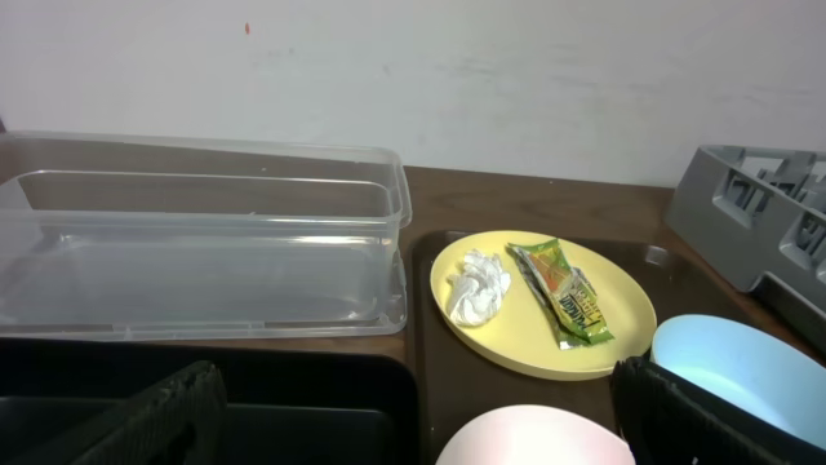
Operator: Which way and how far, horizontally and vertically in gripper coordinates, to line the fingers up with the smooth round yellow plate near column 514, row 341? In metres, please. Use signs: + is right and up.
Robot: (0.08, -0.14)
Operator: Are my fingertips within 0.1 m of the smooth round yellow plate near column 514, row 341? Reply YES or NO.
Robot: NO
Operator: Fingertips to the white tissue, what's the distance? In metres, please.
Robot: 0.26
